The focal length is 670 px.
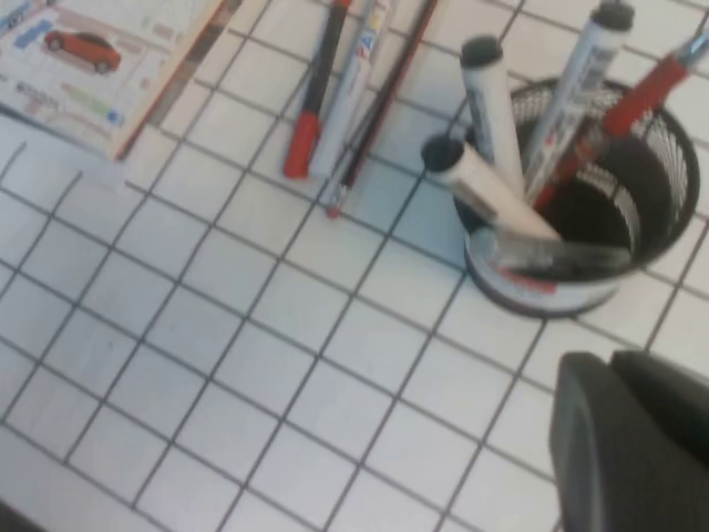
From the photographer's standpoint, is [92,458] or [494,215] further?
[92,458]

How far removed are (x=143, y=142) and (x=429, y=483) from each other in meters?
0.261

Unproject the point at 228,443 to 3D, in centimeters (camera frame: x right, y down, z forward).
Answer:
(-6.2, 9.0, 35.6)

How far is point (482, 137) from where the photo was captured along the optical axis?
26.5 centimetres

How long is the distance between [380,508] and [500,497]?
5.8 cm

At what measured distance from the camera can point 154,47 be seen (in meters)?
0.416

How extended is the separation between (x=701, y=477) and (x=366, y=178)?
0.313 meters

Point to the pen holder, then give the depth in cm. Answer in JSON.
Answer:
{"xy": [664, 166], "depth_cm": 26.6}

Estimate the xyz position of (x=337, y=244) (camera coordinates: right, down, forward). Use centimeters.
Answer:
(-0.5, -1.7, 37.4)

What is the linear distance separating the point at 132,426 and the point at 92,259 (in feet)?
0.337

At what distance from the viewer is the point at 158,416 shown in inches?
14.45

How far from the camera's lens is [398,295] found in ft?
1.180

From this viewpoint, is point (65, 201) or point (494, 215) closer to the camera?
point (494, 215)

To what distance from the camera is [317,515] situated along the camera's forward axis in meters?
0.339

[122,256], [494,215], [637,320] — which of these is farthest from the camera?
[122,256]

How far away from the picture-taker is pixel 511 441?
329 mm

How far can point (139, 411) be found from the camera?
1.214 ft

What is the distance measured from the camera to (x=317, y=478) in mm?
343
